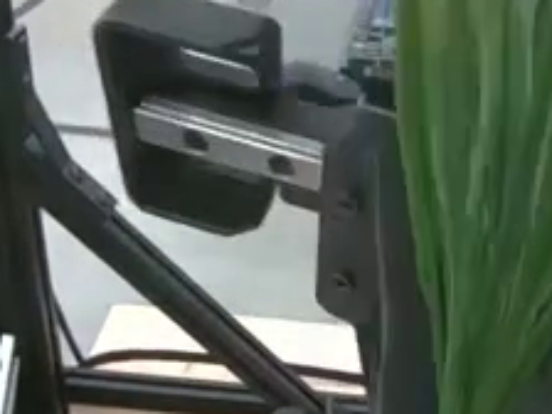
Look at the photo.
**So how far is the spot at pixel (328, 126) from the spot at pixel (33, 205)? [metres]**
Approximately 0.325 metres

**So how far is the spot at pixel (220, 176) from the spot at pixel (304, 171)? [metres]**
Approximately 0.029 metres

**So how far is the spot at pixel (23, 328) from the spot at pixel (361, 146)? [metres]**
Approximately 0.395 metres

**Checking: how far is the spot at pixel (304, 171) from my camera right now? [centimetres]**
Approximately 17.9 centimetres

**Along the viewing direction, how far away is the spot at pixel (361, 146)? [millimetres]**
Approximately 163 millimetres

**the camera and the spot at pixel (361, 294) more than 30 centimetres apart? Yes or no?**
No

